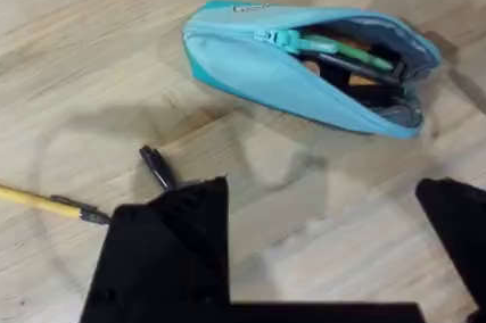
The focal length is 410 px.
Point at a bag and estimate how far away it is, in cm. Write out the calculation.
Pixel: (245, 39)
Edge pixels: (292, 112), (322, 8)
Span in pixels = √((322 − 292)² + (112 − 8)²) = 108 px
Physical span ≈ 9.4 cm
Depth = focal length × physical span ÷ span in pixels = 410 × 9.4 ÷ 108 = 35.7 cm
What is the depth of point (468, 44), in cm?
45.7
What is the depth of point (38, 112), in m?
0.386
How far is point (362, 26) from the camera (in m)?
0.354
